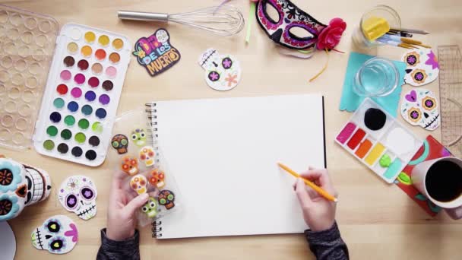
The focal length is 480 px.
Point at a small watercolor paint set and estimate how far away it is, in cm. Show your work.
Position in the image: (82, 95)
Endpoints: (67, 159), (97, 30)
Span in the image = √((97 - 67)² + (159 - 30)²) = 132 px
Actual span ≈ 22.9 cm
Distance from the camera = focal length · actual span / span in the image = 480 · 22.9 / 132 = 83.3 cm
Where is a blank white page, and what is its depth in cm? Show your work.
Position in the image: (238, 162)
Endpoints: (162, 220), (323, 119)
Span in the image = √((323 - 162)² + (220 - 119)²) = 190 px
Actual span ≈ 32.5 cm
Distance from the camera = focal length · actual span / span in the image = 480 · 32.5 / 190 = 82.1 cm
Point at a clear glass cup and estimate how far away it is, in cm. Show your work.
Position in the image: (378, 14)
Endpoints: (354, 42), (393, 9)
Span in the image = √((393 - 354)² + (42 - 9)²) = 51 px
Actual span ≈ 8.8 cm
Distance from the camera = focal length · actual span / span in the image = 480 · 8.8 / 51 = 82.8 cm
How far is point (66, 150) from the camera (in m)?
0.831
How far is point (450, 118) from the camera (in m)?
0.825
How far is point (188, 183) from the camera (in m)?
0.825
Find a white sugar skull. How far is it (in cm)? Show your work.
Position in the image: (55, 235)
Endpoints: (32, 240), (77, 230)
Span in the image = √((77 - 32)² + (240 - 230)²) = 46 px
Actual span ≈ 7.9 cm
Distance from the camera = focal length · actual span / span in the image = 480 · 7.9 / 46 = 82.4 cm
